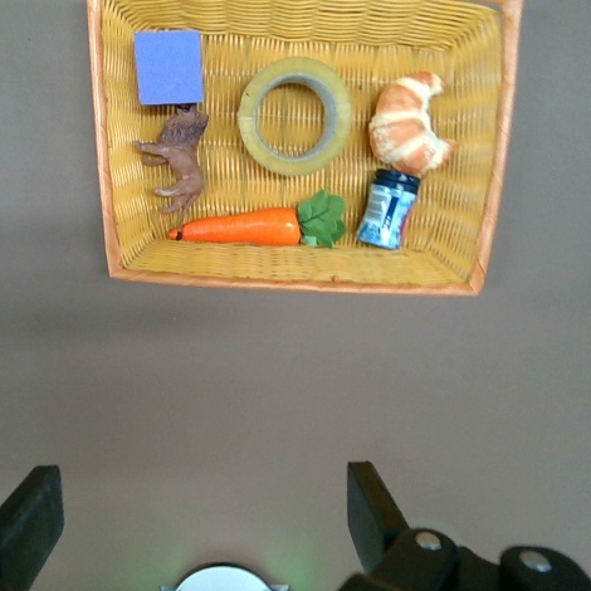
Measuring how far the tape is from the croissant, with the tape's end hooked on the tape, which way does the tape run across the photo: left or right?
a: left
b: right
b
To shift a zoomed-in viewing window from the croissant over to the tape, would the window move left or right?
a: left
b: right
a
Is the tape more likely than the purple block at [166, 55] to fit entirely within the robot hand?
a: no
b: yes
a
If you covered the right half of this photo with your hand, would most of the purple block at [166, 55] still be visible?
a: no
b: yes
b
